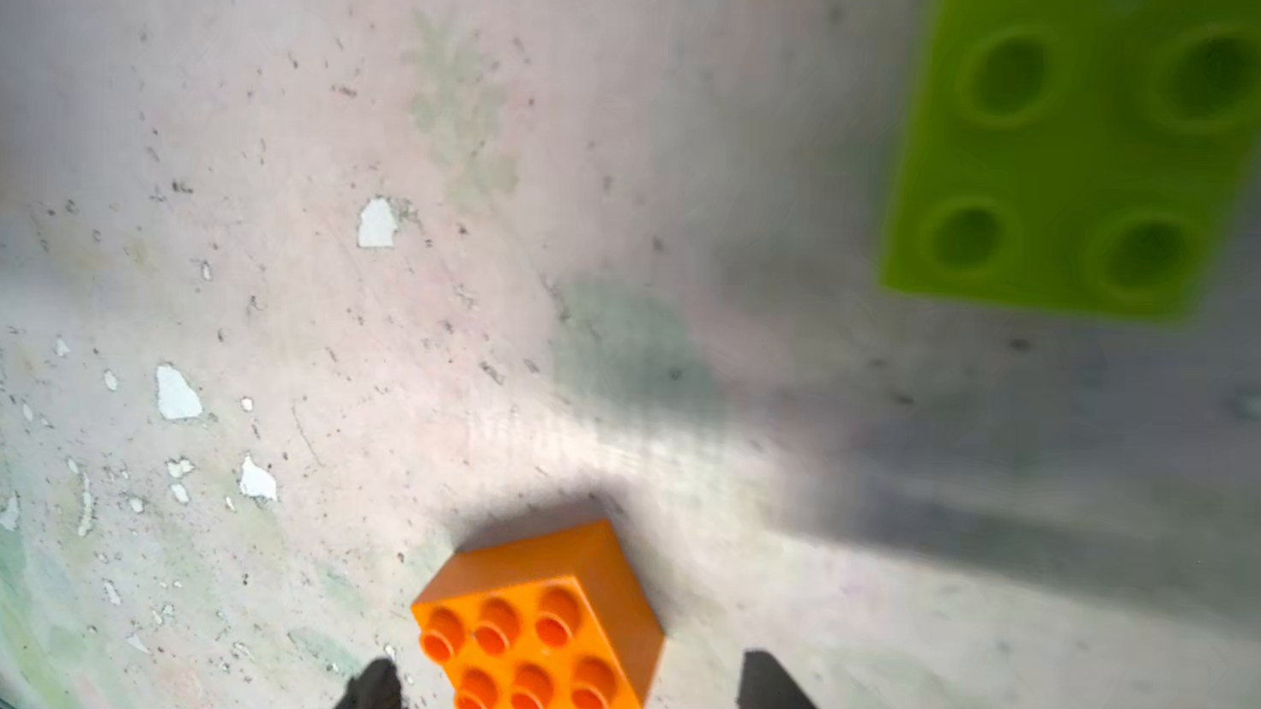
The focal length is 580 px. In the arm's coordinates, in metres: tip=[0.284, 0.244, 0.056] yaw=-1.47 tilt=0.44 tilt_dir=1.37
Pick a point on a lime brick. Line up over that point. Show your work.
Lime brick: pixel (1114, 68)
Where the gripper would land: (612, 572)
Error right in the picture ≈ 0.055 m
Error up in the picture ≈ 0.085 m
Picture right, in the arm's axes = (cos(yaw), sin(yaw)) = (cos(-1.47), sin(-1.47)) = (0.101, -0.995)
Picture up, in the arm's axes = (-sin(yaw), cos(yaw)) = (0.995, 0.101)
Move = error right × picture right + error up × picture up = 0.055 × (0.101, -0.995) + 0.085 × (0.995, 0.101) = (0.090, -0.046) m
Goal = tip + move = (0.284, 0.244) + (0.090, -0.046) = (0.374, 0.198) m
Length of the move = √(0.090² + (-0.046)²) = 0.101 m
Lined up to begin with (within 0.02 m)? 0.101 ≥ 0.02, so no
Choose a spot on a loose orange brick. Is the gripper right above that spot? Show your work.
Loose orange brick: pixel (539, 622)
Where the gripper would land: (612, 572)
Error right in the picture ≈ -0.012 m
Error up in the picture ≈ -0.010 m
Picture right, in the arm's axes = (cos(yaw), sin(yaw)) = (cos(-1.47), sin(-1.47)) = (0.101, -0.995)
Picture up, in the arm's axes = (-sin(yaw), cos(yaw)) = (0.995, 0.101)
Move = error right × picture right + error up × picture up = -0.012 × (0.101, -0.995) + (-0.010) × (0.995, 0.101) = (-0.011, 0.011) m
Goal = tip + move = (0.284, 0.244) + (-0.011, 0.011) = (0.273, 0.255) m
Length of the move = √((-0.011)² + 0.011²) = 0.016 m
Lined up (within 0.02 m)? 0.016 < 0.02, so yes
